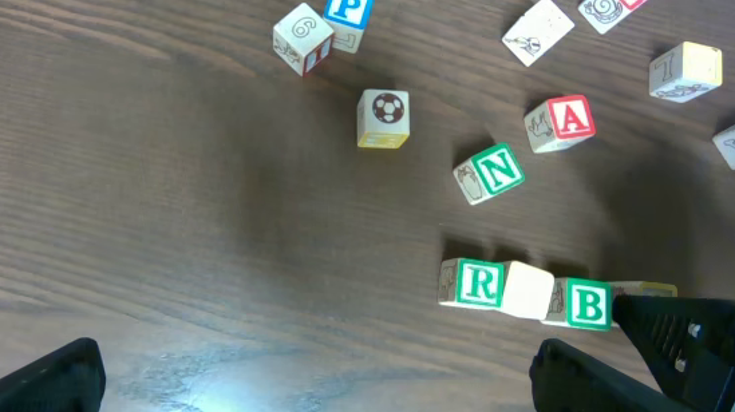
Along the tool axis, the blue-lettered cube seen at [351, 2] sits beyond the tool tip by 259mm.
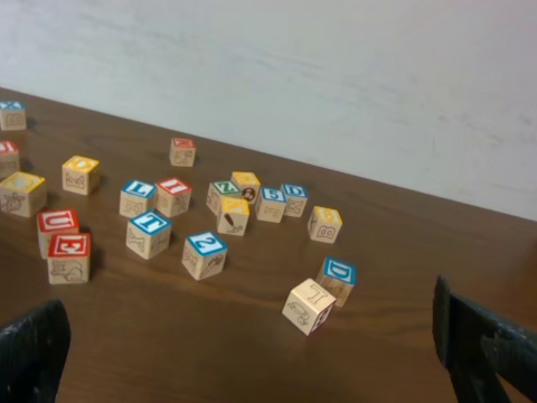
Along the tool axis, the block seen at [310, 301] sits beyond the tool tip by 173mm.
